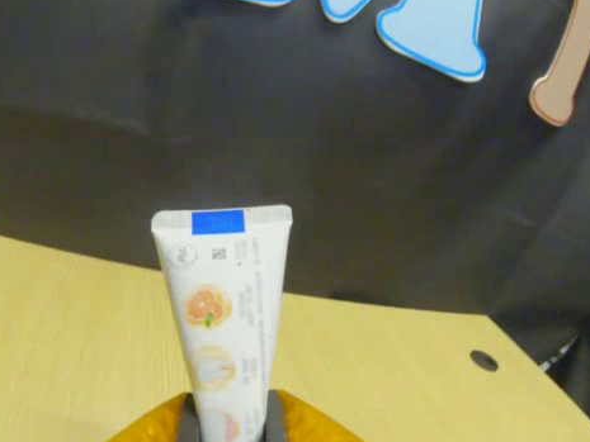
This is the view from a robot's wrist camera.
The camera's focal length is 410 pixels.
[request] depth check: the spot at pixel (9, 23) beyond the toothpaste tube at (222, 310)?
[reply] yes
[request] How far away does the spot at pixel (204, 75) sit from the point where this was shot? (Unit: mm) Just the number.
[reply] 381
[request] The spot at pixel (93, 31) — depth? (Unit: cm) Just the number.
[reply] 32.4
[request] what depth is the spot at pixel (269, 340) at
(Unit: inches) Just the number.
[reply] 4.2
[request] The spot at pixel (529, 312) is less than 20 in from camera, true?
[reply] no
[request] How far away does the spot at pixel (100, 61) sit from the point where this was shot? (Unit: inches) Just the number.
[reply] 13.5
